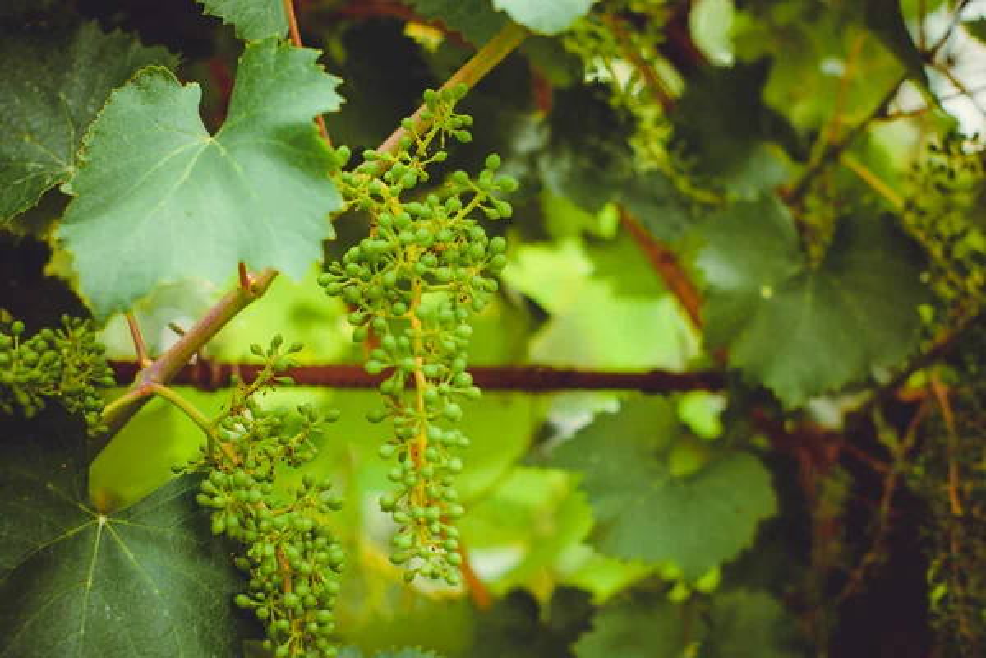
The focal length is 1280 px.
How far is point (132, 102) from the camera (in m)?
0.367
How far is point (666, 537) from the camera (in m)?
0.520
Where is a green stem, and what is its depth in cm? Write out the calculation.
Pixel: (267, 278)
Edge pixels: (89, 449), (523, 28)
Size in pixels = sqrt((523 - 89)^2 + (449 - 28)^2) = 605 px
True size: about 17.7 cm
Depth = focal length * true size / size in pixels = 1280 * 17.7 / 605 = 37.4 cm
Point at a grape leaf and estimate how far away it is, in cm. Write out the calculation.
Pixel: (204, 180)
Edge pixels: (76, 255), (339, 101)
Size in pixels = sqrt((339 - 76)^2 + (255 - 101)^2) = 305 px
True size: about 8.3 cm
Depth = focal length * true size / size in pixels = 1280 * 8.3 / 305 = 34.8 cm
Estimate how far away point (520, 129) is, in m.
0.536
